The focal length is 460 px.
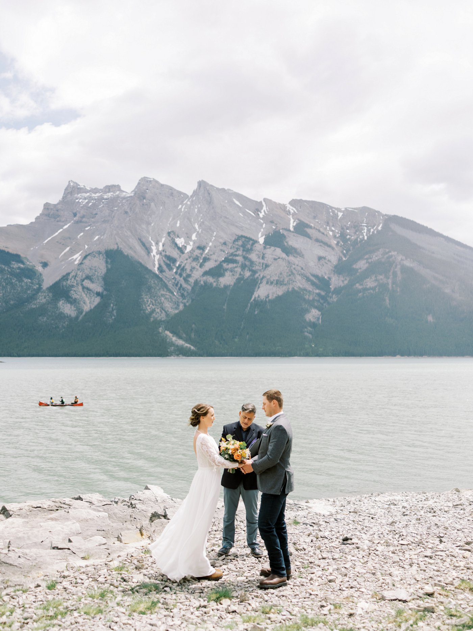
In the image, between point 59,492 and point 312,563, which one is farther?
point 59,492

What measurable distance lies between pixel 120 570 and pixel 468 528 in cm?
999

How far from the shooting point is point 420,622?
7.00 m

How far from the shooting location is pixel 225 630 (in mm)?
7035

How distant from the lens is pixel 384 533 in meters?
12.7

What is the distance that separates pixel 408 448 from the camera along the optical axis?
107ft

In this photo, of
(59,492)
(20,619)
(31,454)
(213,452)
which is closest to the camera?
(20,619)

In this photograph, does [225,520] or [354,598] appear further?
[225,520]

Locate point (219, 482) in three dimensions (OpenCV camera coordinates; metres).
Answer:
(-0.35, 3.48, 9.54)

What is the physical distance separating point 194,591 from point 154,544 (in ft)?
4.85

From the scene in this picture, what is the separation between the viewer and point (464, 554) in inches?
409

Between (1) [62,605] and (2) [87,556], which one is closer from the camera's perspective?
(1) [62,605]

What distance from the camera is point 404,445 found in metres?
33.8

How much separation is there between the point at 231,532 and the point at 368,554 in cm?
319

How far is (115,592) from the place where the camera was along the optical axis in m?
8.38

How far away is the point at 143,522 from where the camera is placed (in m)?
13.9

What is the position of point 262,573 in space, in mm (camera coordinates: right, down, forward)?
(506, 5105, 9047)

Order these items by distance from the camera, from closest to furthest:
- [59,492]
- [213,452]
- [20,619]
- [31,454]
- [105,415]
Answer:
[20,619], [213,452], [59,492], [31,454], [105,415]

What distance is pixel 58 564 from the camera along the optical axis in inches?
404

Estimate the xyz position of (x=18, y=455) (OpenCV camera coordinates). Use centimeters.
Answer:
(-1478, 952, 3097)

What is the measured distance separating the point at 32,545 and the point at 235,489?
5.19 metres

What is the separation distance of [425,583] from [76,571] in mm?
7072

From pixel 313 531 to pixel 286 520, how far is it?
1.70m
